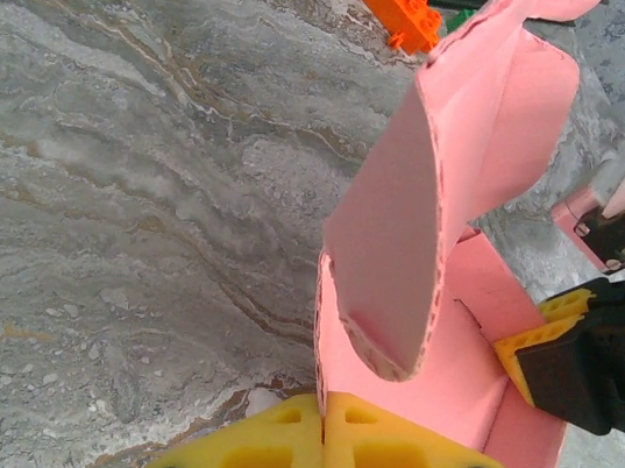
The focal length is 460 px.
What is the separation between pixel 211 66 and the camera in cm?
23.5

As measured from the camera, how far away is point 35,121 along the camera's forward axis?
17.8 cm

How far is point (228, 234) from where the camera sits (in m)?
0.208

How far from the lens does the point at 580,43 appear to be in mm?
613

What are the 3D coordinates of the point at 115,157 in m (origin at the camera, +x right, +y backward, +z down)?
(-0.082, -0.191, -0.032)

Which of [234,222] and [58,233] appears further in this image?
[234,222]

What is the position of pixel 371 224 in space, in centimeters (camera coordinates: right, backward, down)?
(1.0, -7.5, -0.2)

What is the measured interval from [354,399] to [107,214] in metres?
0.137

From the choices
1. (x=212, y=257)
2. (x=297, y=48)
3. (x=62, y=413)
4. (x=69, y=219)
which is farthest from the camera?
(x=297, y=48)

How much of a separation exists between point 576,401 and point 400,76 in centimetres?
23.2

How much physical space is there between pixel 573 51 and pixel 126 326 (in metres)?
0.594

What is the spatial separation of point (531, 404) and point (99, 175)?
23.8 centimetres

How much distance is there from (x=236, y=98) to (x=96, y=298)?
124mm

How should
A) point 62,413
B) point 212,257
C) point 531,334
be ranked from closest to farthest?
point 62,413, point 212,257, point 531,334

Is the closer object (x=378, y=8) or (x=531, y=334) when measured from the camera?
(x=531, y=334)

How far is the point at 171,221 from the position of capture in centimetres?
19.5

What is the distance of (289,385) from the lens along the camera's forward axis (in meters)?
0.200

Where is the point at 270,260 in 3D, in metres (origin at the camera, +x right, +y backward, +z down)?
(-0.020, -0.216, 0.012)

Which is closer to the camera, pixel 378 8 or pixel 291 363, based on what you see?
pixel 291 363

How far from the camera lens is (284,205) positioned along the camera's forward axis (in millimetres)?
232

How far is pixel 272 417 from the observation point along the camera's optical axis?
7.8cm

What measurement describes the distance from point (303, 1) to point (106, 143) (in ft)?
0.558

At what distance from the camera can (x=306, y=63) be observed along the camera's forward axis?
276 millimetres
